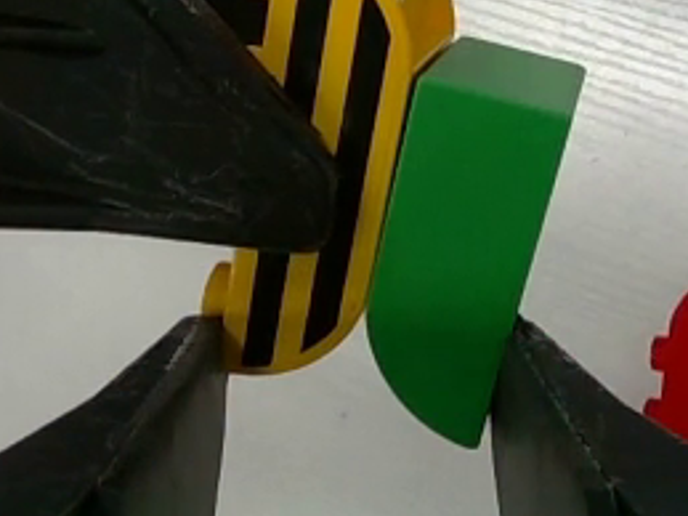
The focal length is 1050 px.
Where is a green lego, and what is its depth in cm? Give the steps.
Position in the image: (471, 240)
Opposite edges: (410, 409), (509, 47)
Apparent size = sqrt((509 - 410)^2 + (409 - 47)^2) = 375 px
True size: about 4.9 cm
Distance = focal length * true size / apparent size = 1050 * 4.9 / 375 = 13.7 cm
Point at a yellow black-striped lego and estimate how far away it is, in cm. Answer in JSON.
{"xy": [341, 134], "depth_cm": 13.0}
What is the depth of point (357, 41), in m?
0.126
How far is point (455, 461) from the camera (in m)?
0.312
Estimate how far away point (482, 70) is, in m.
0.131
